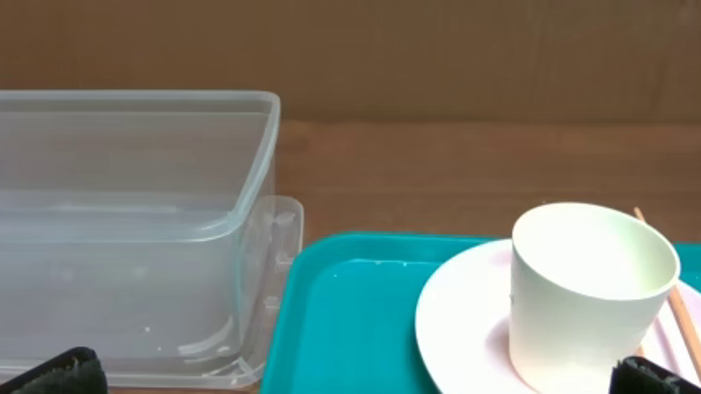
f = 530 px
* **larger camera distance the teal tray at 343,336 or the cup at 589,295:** the teal tray
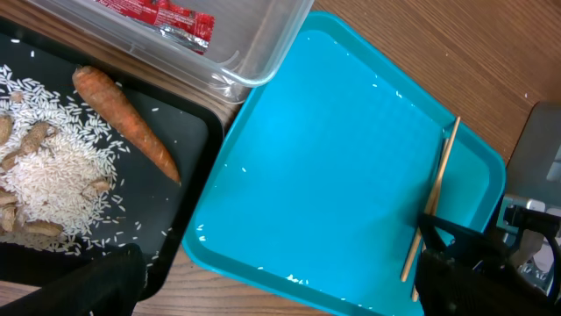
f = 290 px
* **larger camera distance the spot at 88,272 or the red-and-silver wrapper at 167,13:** the red-and-silver wrapper at 167,13
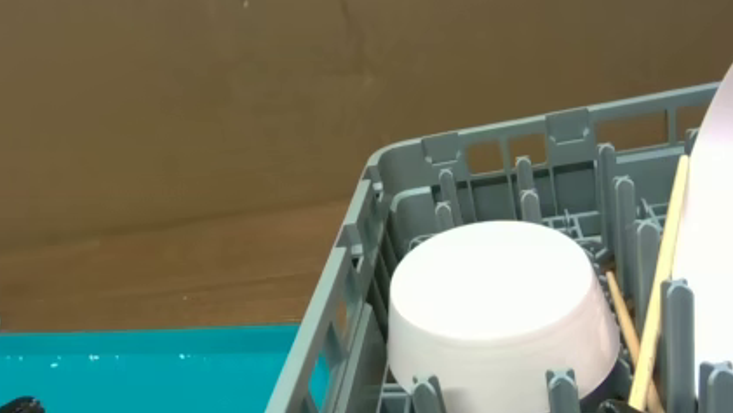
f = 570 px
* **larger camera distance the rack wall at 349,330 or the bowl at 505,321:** the rack wall
